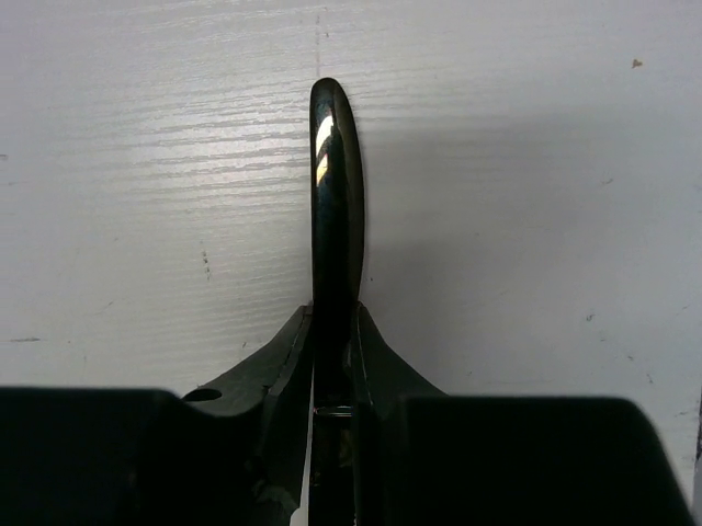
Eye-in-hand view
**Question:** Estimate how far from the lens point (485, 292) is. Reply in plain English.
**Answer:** The range from the camera to point (485, 292) is 147 mm.

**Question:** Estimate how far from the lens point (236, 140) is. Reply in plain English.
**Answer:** The range from the camera to point (236, 140) is 136 mm.

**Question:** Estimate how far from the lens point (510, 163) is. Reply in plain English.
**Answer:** The range from the camera to point (510, 163) is 137 mm.

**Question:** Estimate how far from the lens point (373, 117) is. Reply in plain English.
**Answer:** The range from the camera to point (373, 117) is 134 mm.

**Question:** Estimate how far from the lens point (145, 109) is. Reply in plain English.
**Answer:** The range from the camera to point (145, 109) is 134 mm.

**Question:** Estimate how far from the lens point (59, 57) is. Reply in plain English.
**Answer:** The range from the camera to point (59, 57) is 131 mm.

